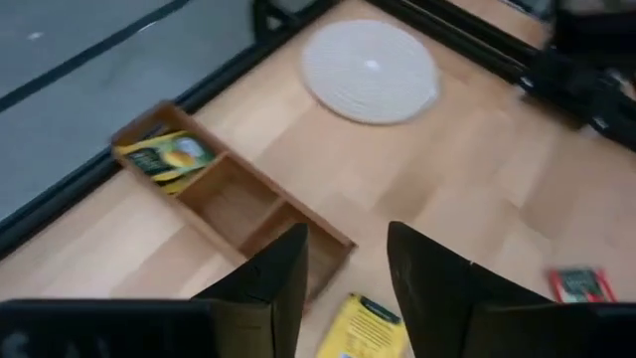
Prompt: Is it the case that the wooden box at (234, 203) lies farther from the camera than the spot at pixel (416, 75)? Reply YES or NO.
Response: NO.

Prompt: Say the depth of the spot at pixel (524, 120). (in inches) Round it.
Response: About 17 in.

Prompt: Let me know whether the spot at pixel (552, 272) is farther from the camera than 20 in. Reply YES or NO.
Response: NO.

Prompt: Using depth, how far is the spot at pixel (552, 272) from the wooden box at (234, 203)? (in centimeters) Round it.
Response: Close to 35 cm.

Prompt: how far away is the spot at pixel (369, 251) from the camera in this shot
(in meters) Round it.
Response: Estimated at 0.34 m.

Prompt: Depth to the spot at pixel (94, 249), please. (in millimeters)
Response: 315 mm or so.

